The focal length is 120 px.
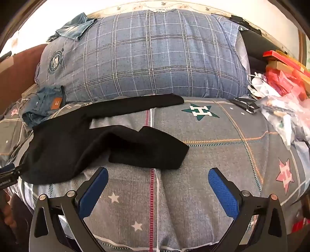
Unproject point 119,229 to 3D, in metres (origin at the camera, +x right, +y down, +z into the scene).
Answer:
(-0.058, 0.148, 0.132)

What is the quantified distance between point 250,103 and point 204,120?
23.7 centimetres

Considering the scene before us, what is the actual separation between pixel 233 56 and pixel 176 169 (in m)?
0.584

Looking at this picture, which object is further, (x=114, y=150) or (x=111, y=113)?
(x=111, y=113)

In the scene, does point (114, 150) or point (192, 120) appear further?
point (192, 120)

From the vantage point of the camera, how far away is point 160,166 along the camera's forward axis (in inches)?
7.49

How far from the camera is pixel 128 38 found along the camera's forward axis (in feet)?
1.312

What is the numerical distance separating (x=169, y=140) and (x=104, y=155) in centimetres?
13.0

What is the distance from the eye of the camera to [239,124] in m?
0.290

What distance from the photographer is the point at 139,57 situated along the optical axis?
0.433 meters

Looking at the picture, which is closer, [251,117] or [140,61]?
[251,117]

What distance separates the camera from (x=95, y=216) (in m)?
0.144

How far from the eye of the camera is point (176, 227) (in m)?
0.137

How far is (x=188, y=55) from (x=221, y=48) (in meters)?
0.179

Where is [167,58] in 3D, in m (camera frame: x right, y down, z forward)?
(0.044, -0.312, 0.433)

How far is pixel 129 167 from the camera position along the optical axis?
0.210m

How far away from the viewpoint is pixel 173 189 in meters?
0.180
